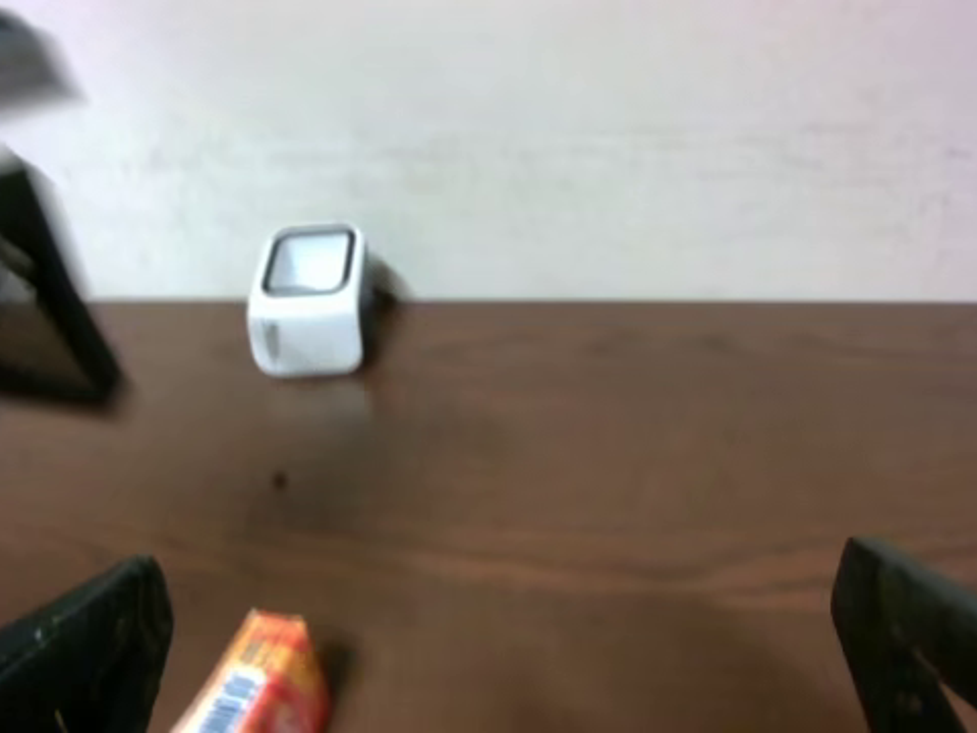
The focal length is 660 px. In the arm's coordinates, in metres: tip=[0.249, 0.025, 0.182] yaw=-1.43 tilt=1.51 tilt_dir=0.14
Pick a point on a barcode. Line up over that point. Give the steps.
Barcode: pixel (239, 691)
Going straight down, the gripper lands: below the image
Gap right in the image ~ -0.100 m
Gap up in the image ~ 0.085 m
Image right, in the arm's axes = (cos(yaw), sin(yaw)) = (cos(-1.43), sin(-1.43)) = (0.140, -0.990)
Image up, in the arm's axes = (-sin(yaw), cos(yaw)) = (0.990, 0.140)
Move = gap right * image right + gap up * image up = -0.100 * (0.140, -0.990) + 0.085 * (0.990, 0.140) = (0.070, 0.111) m
New position = tip + move = (0.249, 0.025) + (0.070, 0.111) = (0.319, 0.136) m
Distance to move = sqrt(0.070**2 + 0.111**2) = 0.131 m
Lined up before moving (within 0.02 m)? 0.131 >= 0.02, so no
